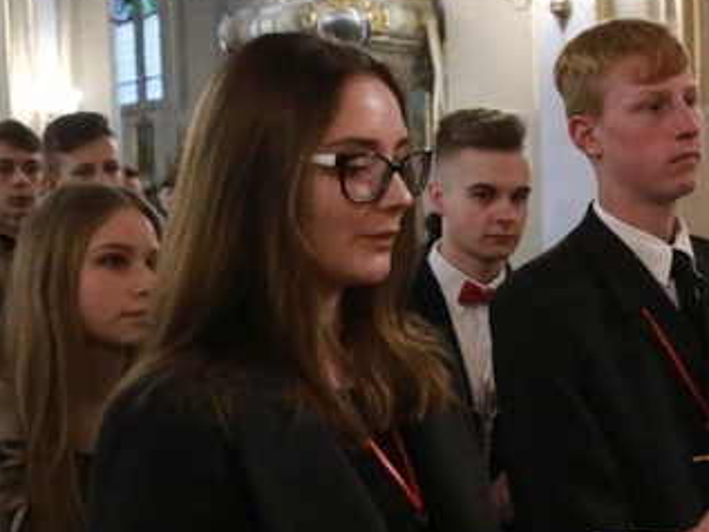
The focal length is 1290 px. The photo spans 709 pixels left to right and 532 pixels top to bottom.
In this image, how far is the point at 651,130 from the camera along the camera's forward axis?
252 cm

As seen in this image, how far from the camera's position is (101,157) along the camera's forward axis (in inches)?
186

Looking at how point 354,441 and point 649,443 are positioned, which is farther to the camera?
point 649,443

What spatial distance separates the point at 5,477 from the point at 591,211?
1.19m

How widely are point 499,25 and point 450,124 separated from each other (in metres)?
5.06

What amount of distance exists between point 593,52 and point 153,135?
21932 millimetres

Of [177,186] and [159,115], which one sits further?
[159,115]

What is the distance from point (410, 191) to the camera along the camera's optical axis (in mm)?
1653

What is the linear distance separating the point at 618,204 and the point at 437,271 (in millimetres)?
1233

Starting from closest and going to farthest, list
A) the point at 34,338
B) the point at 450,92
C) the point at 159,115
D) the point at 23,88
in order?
the point at 34,338 < the point at 450,92 < the point at 23,88 < the point at 159,115

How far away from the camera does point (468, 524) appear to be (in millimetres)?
1622

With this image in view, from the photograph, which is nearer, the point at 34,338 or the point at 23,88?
the point at 34,338

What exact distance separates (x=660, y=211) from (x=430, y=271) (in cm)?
124

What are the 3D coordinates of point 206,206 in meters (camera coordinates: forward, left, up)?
(1.55, 0.17, 0.07)

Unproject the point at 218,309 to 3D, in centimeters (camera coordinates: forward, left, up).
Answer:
(155, 16, -5)

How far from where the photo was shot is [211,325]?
1.54 metres

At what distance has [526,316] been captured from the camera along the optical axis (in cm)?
237

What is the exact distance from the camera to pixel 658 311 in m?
2.40

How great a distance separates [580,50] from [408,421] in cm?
127

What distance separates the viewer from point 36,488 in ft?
6.79

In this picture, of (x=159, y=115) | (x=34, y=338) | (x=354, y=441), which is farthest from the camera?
(x=159, y=115)

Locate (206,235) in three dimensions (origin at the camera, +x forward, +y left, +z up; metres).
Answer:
(1.55, 0.17, 0.04)

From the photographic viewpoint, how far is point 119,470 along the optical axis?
1447mm
